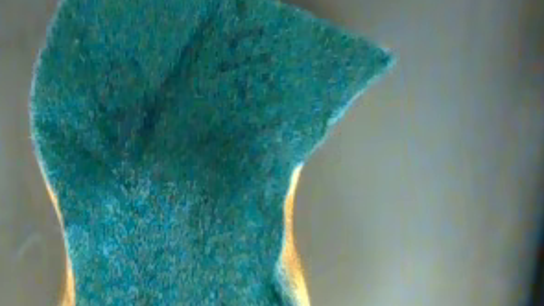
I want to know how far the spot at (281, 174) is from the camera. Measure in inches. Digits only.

5.1

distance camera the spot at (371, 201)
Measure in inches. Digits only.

6.5

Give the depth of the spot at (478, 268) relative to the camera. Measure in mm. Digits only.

176

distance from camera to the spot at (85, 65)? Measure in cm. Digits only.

11.7

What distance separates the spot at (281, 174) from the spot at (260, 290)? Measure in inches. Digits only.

1.0

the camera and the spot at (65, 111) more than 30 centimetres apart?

Nope

